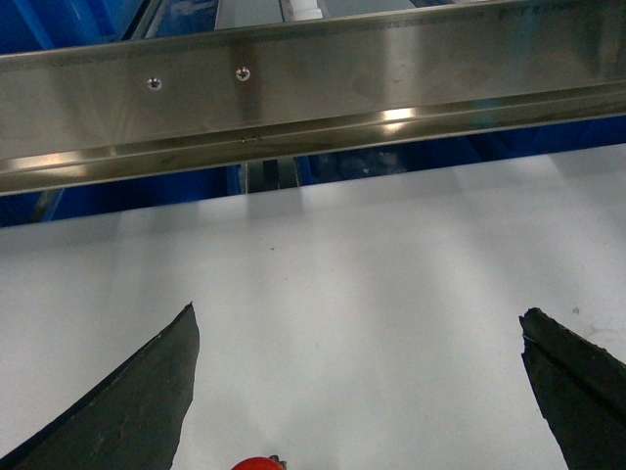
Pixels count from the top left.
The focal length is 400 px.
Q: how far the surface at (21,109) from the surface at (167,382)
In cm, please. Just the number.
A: 26.4
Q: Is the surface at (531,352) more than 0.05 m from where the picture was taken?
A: yes
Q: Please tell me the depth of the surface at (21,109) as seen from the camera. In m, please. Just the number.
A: 0.255
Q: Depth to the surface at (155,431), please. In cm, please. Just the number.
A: 7.9
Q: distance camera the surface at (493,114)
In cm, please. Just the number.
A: 31.8
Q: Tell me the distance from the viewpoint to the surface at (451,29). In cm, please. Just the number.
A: 25.5
